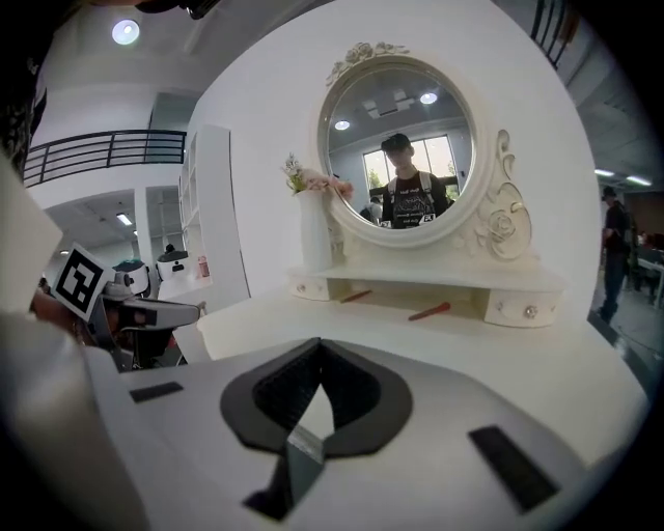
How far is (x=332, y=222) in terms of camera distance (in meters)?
0.501

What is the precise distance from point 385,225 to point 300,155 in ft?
1.413

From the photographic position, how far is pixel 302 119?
480 millimetres

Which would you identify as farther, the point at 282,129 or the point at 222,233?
the point at 222,233

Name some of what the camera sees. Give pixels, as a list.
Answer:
- small drawer (508, 307)

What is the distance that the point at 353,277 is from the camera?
38.0 cm

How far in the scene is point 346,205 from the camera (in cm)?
47.1

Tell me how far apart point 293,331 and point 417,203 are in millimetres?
441

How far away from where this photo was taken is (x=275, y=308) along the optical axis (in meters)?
0.448

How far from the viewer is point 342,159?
452mm

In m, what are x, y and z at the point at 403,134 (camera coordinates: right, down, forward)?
(0.202, -0.357, 0.333)

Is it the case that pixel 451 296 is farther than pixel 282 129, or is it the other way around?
pixel 282 129

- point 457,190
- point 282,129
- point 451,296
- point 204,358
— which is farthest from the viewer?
point 282,129

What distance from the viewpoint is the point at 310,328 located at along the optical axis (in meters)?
0.331

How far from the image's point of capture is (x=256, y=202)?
0.784 meters

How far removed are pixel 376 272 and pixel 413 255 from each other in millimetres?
114

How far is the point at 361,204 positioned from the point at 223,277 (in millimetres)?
968

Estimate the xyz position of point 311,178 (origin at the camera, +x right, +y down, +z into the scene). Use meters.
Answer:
(-0.049, -0.236, 0.400)
